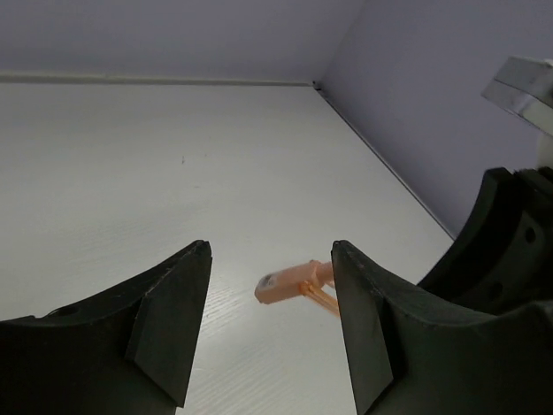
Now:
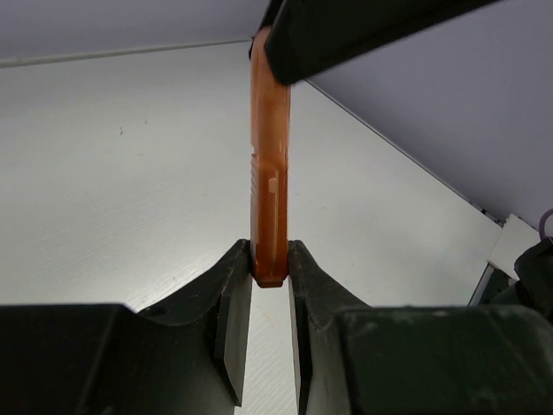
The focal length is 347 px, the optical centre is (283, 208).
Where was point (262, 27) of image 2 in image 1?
moved
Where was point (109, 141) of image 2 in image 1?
[170, 168]
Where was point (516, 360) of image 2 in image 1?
on the gripper
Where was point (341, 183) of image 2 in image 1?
[374, 245]
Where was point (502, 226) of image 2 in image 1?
hidden
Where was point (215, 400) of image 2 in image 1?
on the gripper
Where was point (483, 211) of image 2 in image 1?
hidden
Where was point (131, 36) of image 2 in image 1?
[205, 68]
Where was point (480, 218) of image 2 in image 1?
hidden
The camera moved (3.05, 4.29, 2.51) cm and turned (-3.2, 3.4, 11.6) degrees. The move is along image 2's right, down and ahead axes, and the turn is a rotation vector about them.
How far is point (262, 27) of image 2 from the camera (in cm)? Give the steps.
Match in image 1: it moved, so can't triangulate
Estimated depth ≈ 11.2 cm
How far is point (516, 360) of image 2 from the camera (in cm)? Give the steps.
Match in image 1: it moves with the camera, so can't triangulate
Estimated depth ≈ 3.2 cm
